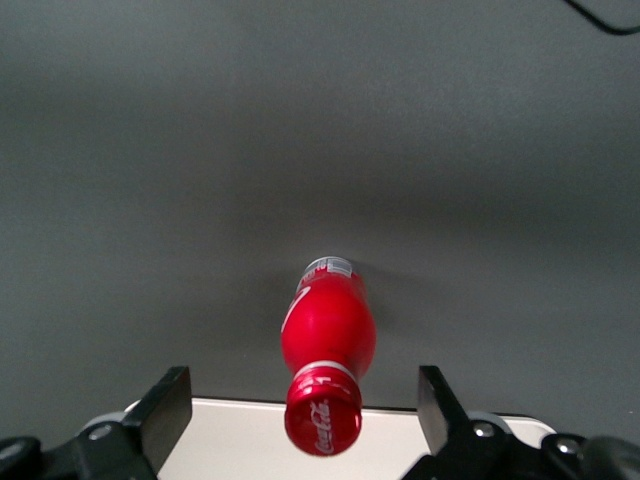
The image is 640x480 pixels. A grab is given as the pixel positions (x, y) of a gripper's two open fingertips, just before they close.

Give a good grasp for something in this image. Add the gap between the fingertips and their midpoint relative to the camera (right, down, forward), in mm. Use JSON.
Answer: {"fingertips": [[264, 360], [384, 364]], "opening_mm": 50, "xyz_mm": [0, 50, 159]}

